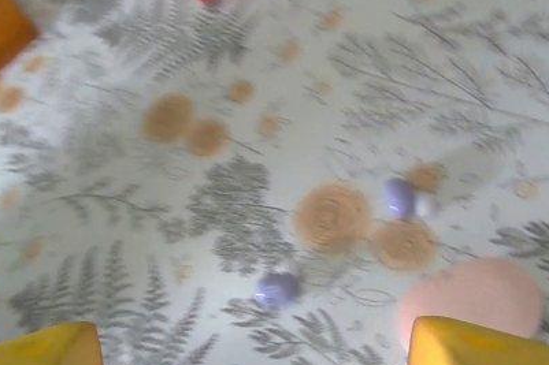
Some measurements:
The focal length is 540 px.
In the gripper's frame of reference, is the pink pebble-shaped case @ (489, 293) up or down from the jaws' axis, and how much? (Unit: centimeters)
down 8
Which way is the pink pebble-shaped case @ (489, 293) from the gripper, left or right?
right
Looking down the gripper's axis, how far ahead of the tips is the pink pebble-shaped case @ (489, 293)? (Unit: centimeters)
10
